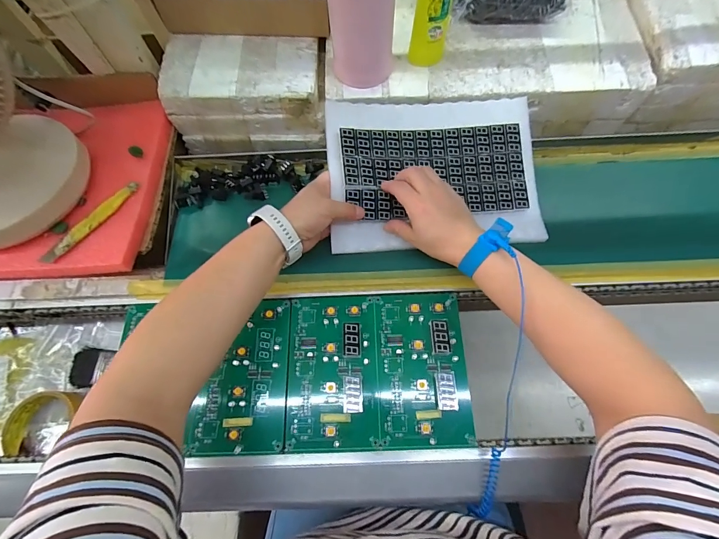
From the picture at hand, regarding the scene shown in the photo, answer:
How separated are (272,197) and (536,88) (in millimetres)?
389

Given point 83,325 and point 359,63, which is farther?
point 83,325

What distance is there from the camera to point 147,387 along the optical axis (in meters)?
0.259

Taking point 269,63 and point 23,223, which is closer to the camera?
point 23,223

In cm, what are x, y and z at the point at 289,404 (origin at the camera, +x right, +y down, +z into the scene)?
(-7.7, 15.0, 38.5)

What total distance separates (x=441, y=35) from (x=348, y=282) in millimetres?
339

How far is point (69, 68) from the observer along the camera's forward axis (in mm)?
637

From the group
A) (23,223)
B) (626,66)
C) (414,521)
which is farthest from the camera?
(626,66)

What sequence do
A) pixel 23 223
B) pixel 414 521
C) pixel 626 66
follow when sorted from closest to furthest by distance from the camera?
pixel 414 521, pixel 23 223, pixel 626 66

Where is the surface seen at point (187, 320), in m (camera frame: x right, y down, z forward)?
(-0.146, 0.043, 0.295)

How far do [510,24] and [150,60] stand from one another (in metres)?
0.515

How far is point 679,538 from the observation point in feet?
0.678

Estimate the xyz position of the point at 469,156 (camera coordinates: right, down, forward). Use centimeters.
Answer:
(14.3, -14.7, 45.2)

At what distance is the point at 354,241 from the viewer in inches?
17.10

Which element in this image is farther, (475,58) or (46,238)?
(475,58)

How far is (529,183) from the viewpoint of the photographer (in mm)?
448

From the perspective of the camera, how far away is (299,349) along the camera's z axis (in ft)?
1.332

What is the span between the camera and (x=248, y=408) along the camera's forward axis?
0.384 metres

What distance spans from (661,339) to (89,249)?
2.603ft

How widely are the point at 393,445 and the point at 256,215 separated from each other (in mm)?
286

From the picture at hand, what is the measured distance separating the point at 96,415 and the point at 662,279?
587 millimetres

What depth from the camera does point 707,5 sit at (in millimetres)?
492

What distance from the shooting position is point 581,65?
0.480 metres
